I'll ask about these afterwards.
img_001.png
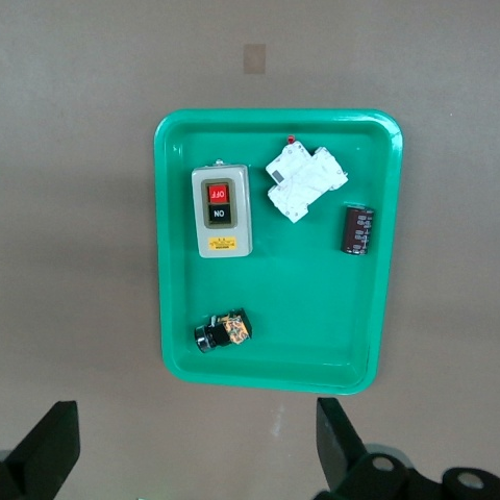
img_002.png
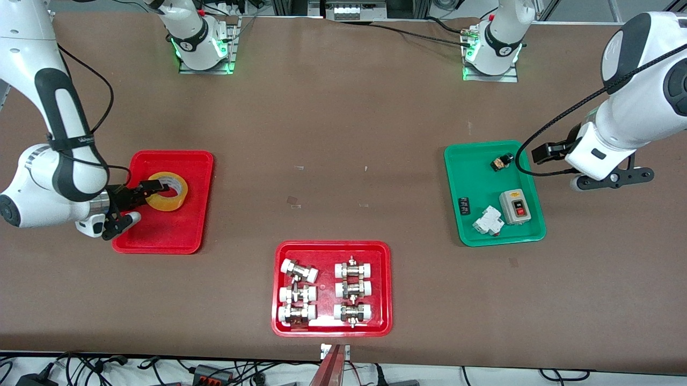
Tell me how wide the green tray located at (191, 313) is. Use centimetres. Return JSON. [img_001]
{"estimate_cm": 26}
